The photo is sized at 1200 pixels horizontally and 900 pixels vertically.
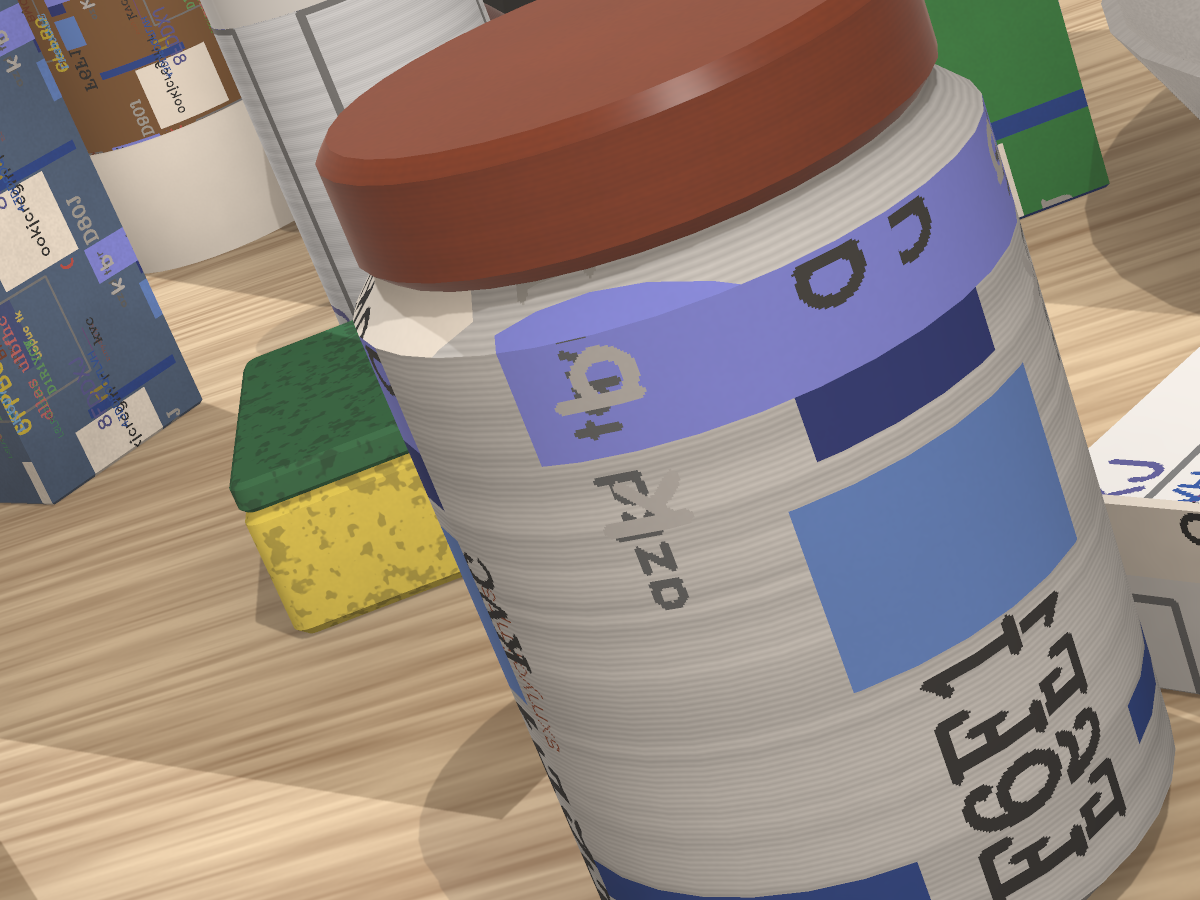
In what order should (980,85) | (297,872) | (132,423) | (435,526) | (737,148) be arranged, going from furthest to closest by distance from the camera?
(132,423) > (980,85) > (435,526) > (297,872) > (737,148)

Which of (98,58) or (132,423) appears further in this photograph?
(98,58)

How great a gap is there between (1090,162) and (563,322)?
26.7 cm

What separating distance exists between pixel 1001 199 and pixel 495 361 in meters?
0.058

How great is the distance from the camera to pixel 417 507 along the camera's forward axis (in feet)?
1.292

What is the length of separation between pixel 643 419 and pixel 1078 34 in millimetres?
381

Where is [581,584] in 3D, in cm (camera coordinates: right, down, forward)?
(-0.2, 1.4, 23.3)

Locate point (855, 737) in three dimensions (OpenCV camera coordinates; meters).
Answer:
(0.027, 0.030, 0.234)

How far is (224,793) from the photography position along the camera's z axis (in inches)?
14.11

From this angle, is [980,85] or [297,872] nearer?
[297,872]

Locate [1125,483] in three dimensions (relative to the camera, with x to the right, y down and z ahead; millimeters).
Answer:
(66, 4, 281)

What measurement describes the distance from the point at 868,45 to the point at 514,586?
0.224 ft

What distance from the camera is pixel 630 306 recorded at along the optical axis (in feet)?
0.712

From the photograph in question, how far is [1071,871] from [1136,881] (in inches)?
0.58

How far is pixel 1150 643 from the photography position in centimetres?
28.7

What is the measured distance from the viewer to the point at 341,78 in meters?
0.443

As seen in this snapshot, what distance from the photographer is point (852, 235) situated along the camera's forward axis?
0.218 m

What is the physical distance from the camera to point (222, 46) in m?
0.456

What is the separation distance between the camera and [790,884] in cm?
24.3

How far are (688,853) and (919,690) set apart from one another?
3.3cm

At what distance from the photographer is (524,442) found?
0.744 feet

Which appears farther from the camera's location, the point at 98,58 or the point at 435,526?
the point at 98,58

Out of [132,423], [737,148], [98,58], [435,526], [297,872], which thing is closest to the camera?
[737,148]
